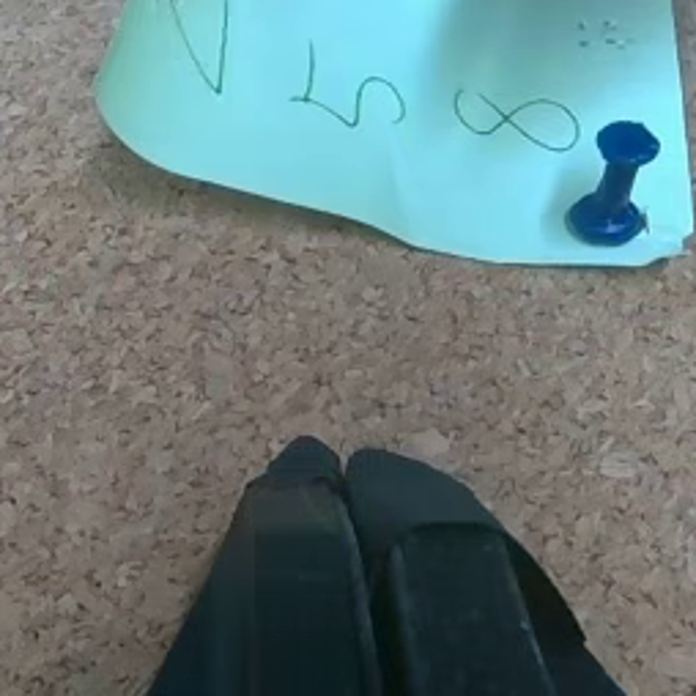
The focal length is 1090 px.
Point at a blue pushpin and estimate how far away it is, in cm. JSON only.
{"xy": [609, 198], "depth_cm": 12.4}
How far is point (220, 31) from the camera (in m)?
0.140
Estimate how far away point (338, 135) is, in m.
0.136
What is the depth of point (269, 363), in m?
0.116
